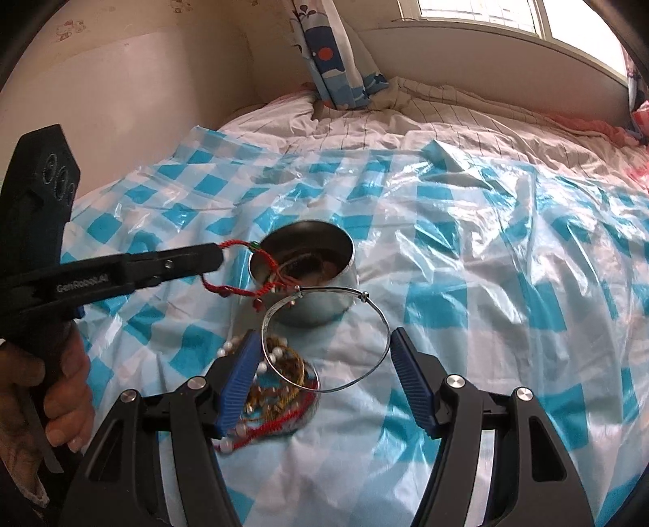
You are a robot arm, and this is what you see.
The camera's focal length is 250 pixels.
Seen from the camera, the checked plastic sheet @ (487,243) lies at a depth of 9.6 inches.
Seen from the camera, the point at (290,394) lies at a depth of 6.4 inches.
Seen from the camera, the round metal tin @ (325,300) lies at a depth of 8.0 inches.
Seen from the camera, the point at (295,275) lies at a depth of 10.0 inches.
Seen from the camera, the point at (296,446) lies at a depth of 5.4 inches.
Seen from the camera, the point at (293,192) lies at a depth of 16.7 inches.
